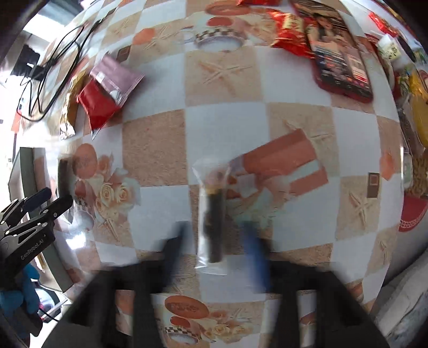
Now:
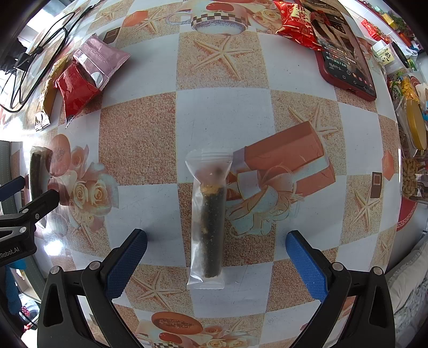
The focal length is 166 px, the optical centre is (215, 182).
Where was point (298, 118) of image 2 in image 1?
[291, 126]
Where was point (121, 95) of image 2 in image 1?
[139, 111]
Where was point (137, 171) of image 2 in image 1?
[156, 175]
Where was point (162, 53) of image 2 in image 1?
[171, 72]
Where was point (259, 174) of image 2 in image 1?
[256, 177]
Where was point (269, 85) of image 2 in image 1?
[265, 98]
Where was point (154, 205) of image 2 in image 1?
[170, 202]
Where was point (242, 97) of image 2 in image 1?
[240, 111]
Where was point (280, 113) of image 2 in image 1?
[274, 123]
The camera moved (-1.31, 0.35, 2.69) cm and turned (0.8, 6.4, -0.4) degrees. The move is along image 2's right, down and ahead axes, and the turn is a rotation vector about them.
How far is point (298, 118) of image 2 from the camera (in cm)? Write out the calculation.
Same point in image 1: (291, 126)
Lens distortion: too large to triangulate
Depth by eye ≈ 11.8 cm
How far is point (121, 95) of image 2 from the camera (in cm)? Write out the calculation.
Same point in image 1: (139, 111)
Lens distortion: too large to triangulate
Depth by eye ≈ 11.5 cm
